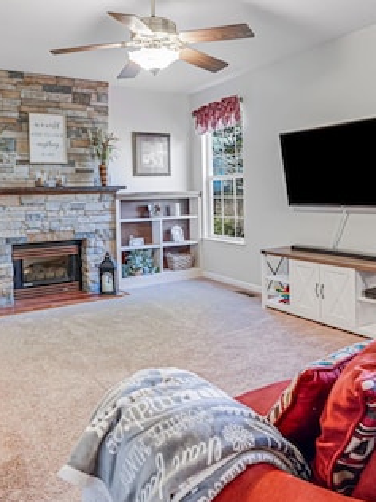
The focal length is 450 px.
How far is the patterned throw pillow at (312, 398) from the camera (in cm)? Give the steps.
Endpoints: (366, 342), (308, 457)
True size ~ 29.4 cm
Apparent size = sqrt((366 - 308)**2 + (457 - 342)**2) = 129 px
Distance = focal length * true size / apparent size = 450 * 29.4 / 129 = 102.6 cm
